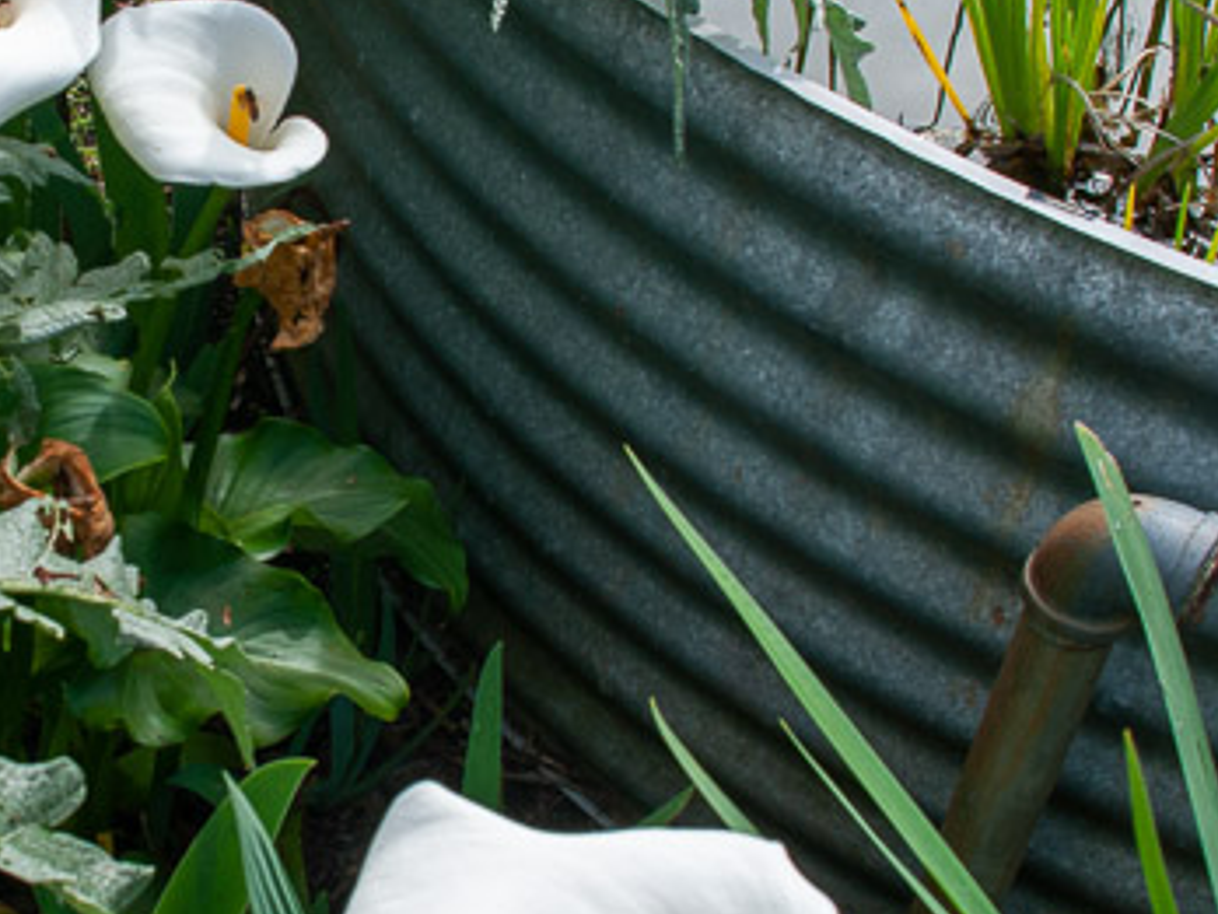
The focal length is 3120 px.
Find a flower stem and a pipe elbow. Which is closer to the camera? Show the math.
Flower stem: at (218, 400), depth ≈ 154.9 cm
Pipe elbow: at (1097, 579), depth ≈ 128.2 cm
Comparison: 128.2 < 154.9
Closer to the camera: pipe elbow
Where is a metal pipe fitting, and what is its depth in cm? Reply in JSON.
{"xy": [1041, 719], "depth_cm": 134.8}
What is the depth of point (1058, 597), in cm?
130.0
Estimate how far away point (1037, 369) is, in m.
1.34
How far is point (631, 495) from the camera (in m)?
1.58
